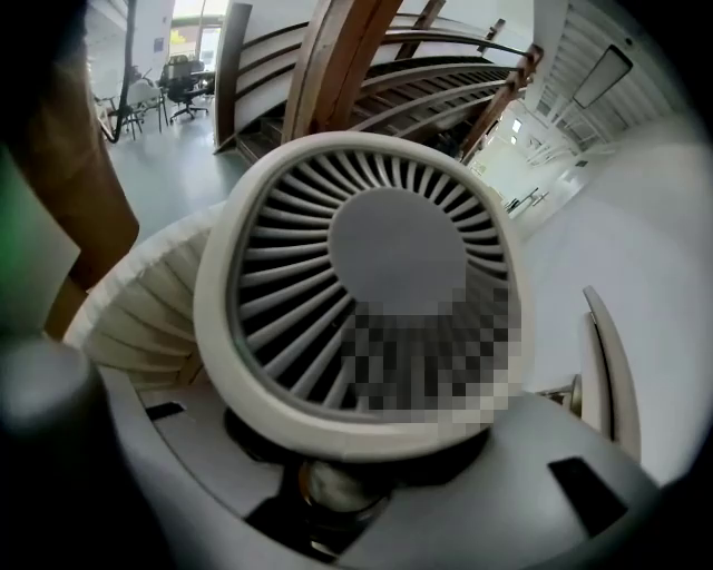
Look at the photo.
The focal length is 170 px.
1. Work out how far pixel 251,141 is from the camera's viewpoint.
That's 110.8 cm.
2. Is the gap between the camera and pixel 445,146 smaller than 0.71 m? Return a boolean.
false
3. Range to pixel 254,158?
I'd say 103.9 cm.
